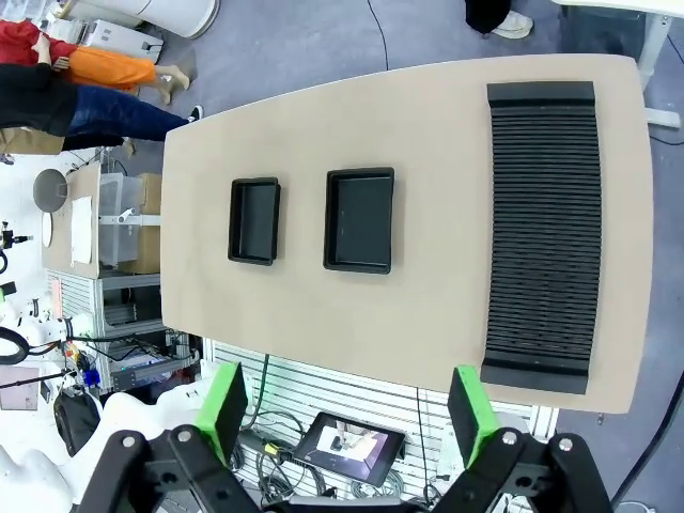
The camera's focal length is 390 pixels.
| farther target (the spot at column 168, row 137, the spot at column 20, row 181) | The spot at column 20, row 181. |
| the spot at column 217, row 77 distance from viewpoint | 2.15 metres. |
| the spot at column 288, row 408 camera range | 1.03 metres. |
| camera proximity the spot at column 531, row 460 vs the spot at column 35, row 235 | The spot at column 531, row 460. |
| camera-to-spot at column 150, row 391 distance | 2.66 metres. |
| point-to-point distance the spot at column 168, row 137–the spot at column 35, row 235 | 2.33 metres. |
